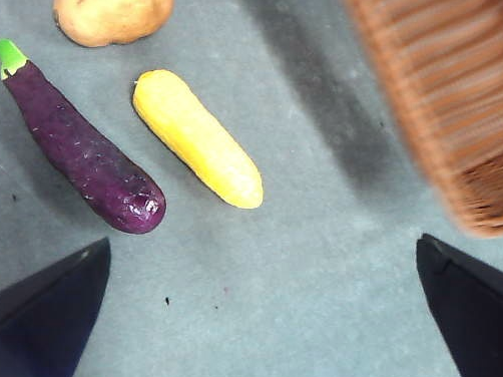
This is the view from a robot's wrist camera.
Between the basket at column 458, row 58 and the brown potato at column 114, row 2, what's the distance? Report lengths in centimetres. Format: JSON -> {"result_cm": 28.2}
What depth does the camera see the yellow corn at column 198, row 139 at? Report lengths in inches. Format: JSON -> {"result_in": 13.4}
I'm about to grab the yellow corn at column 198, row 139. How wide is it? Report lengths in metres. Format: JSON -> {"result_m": 0.041}
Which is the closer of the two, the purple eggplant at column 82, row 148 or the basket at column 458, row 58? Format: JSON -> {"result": "purple eggplant"}
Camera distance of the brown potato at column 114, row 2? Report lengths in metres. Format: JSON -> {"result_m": 0.350}
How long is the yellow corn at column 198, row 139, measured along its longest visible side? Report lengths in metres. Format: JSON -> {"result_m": 0.136}
